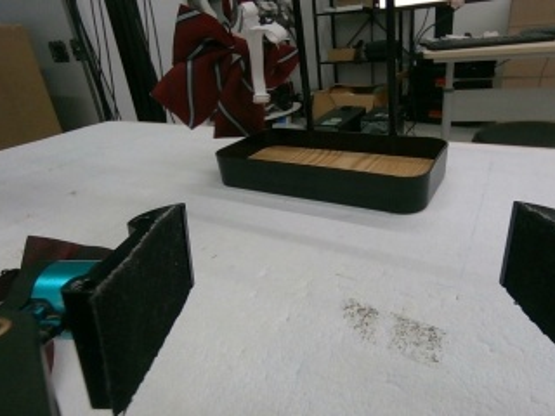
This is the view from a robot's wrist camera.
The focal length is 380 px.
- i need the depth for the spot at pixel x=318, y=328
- 18.1 centimetres
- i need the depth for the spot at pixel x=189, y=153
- 47.3 centimetres
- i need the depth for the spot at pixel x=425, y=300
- 18.7 centimetres
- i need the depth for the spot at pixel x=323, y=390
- 15.0 centimetres
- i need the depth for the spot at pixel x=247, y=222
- 29.0 centimetres
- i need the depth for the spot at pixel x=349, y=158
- 36.0 centimetres
